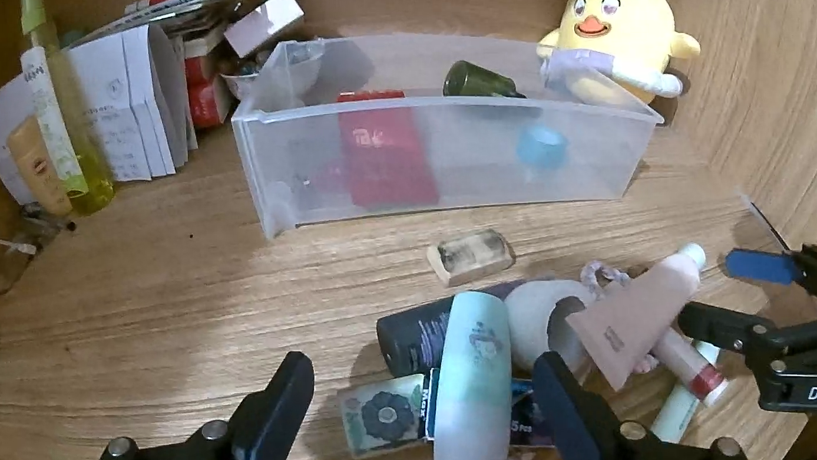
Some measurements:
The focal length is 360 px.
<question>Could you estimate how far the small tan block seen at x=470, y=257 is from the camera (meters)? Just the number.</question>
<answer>0.182</answer>
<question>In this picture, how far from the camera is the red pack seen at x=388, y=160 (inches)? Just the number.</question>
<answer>7.2</answer>
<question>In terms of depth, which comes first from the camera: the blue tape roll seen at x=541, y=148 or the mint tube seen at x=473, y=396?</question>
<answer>mint tube</answer>
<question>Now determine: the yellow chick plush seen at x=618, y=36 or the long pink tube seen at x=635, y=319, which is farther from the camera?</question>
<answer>yellow chick plush</answer>
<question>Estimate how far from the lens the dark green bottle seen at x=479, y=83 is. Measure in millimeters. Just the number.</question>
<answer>273</answer>
